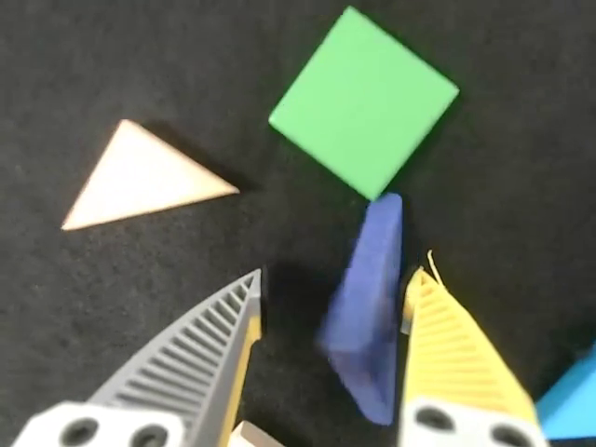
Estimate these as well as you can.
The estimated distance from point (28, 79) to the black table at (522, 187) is 135 mm.
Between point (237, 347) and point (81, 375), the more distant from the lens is point (81, 375).
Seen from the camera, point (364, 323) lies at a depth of 104 mm.
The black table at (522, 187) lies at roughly 108 mm from the camera.
